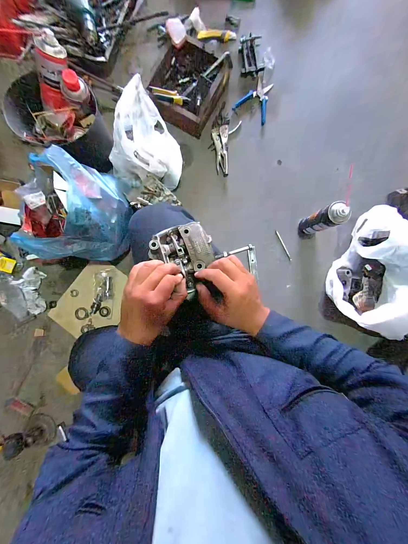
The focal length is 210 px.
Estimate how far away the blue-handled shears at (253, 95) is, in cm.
77.3
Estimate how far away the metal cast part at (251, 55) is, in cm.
75.5
